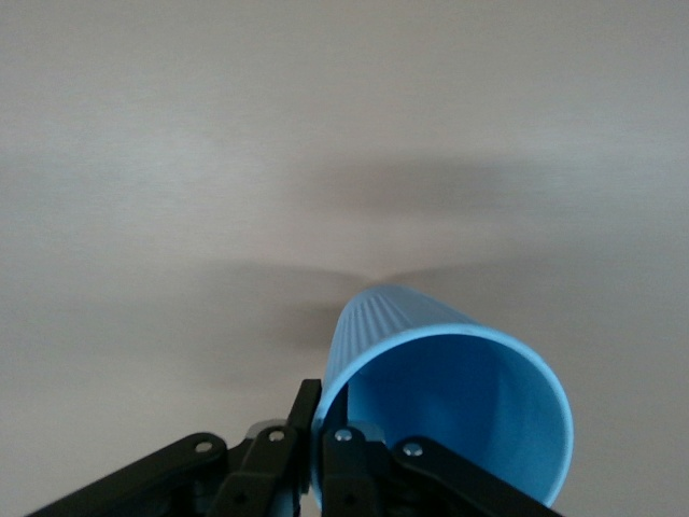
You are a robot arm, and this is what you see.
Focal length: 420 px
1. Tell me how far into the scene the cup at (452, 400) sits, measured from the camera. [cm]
~20.6 centimetres
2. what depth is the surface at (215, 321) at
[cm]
~25.2 centimetres
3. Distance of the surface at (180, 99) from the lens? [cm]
~22.7 centimetres
